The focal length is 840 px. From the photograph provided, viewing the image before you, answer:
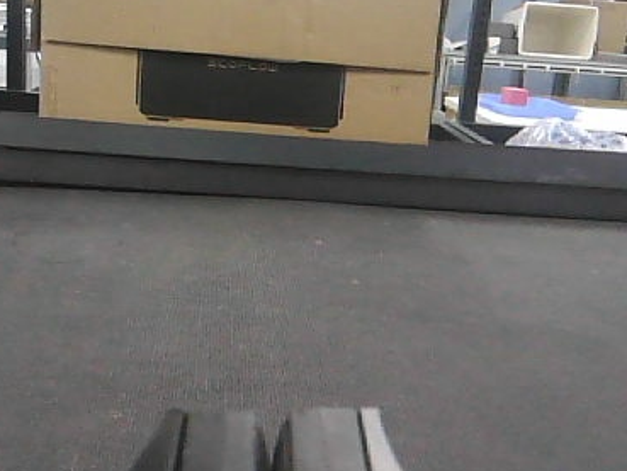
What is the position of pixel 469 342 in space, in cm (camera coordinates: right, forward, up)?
(11.0, 60.2, -7.6)

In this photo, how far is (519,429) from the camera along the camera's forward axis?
1.587ft

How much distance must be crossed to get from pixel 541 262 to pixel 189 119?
40.9cm

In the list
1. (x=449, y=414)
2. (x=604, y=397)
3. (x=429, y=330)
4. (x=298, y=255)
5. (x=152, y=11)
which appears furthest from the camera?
(x=152, y=11)

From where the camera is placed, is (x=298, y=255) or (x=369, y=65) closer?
(x=298, y=255)

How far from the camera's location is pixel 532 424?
49.2 cm

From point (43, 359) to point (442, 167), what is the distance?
0.578 meters

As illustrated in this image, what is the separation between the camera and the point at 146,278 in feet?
2.185

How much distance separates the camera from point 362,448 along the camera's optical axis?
101mm

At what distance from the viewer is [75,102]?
3.023 ft

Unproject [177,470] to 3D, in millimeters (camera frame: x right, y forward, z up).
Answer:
(-15, 93, -26)

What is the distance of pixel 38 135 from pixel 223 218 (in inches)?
9.11

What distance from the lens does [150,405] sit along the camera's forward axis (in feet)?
1.526

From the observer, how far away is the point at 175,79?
0.931 m

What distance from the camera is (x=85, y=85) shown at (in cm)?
92.0

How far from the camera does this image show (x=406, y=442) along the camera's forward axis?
17.92 inches

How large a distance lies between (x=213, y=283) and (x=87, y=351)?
15.9 cm

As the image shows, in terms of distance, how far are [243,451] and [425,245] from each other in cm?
74.3

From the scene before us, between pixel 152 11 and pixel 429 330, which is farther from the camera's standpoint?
pixel 152 11

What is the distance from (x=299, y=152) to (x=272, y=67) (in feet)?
0.331

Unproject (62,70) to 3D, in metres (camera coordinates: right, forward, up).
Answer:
(-0.279, 0.913, 0.183)

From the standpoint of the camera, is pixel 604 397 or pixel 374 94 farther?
pixel 374 94

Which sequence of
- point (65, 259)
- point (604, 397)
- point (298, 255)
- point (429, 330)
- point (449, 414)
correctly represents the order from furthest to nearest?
point (298, 255) → point (65, 259) → point (429, 330) → point (604, 397) → point (449, 414)
